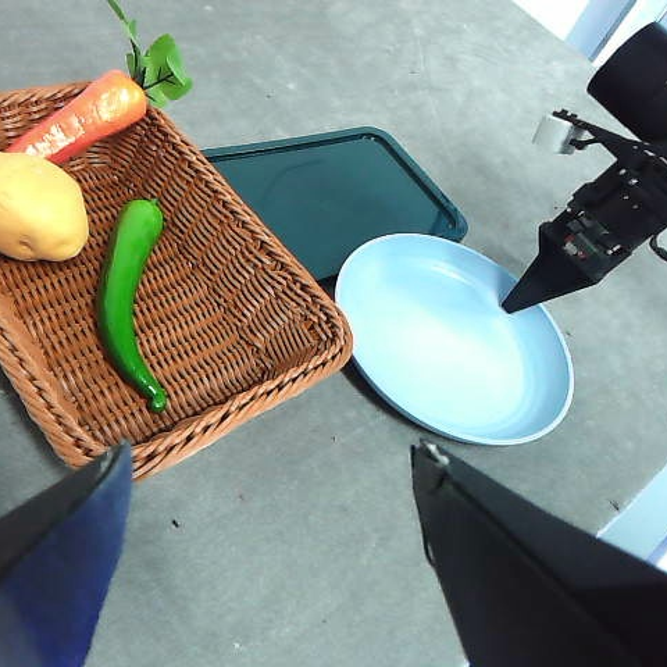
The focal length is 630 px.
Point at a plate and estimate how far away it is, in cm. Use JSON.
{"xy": [443, 348], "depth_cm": 50.5}
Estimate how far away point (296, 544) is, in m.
0.375
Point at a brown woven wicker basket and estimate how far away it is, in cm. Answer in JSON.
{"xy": [250, 321], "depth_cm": 43.7}
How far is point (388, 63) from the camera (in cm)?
77.1
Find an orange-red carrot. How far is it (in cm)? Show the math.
Location: (81, 117)
Edge pixels: (64, 105), (89, 145)
Span in the image = √((89 - 64)² + (145 - 105)²) = 47 px
Physical span ≈ 3.2 cm
Distance from the camera = focal length · physical span / span in the image = 630 · 3.2 / 47 = 42.9 cm
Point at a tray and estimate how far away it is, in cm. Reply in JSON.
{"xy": [336, 188], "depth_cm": 58.7}
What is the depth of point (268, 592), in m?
0.353
